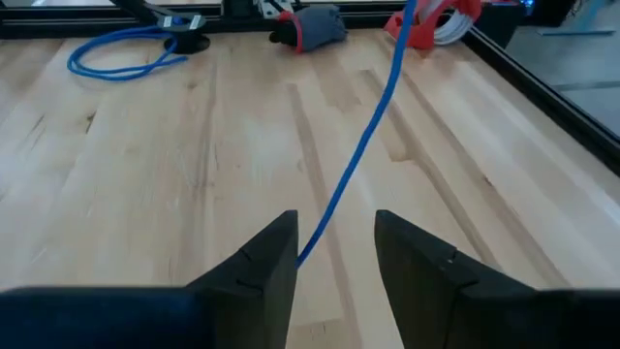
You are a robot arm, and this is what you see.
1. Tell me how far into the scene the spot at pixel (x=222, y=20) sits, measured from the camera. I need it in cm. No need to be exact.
Roughly 50 centimetres
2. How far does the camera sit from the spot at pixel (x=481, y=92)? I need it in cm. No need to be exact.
Roughly 42 centimetres
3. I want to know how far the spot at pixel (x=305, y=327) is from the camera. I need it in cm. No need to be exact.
Roughly 21 centimetres
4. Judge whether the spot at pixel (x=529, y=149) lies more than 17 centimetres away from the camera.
Yes
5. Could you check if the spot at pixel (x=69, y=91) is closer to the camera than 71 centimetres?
Yes
